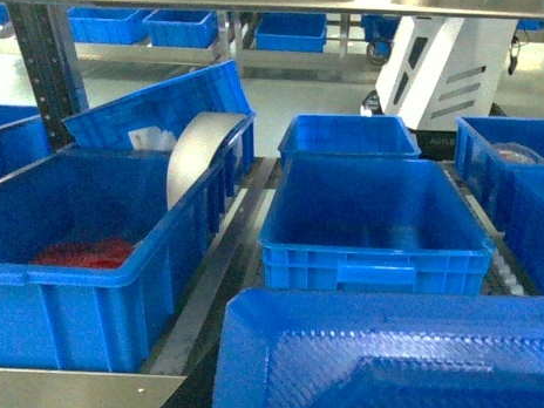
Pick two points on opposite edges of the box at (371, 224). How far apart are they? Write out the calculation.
Physical size ≈ 31.6 cm
Edges: (266, 221), (482, 228)
Size in the image = √((482 − 266)² + (228 − 221)²) = 216 px
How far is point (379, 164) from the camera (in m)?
1.01
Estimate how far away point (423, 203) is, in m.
1.03
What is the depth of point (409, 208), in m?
1.04
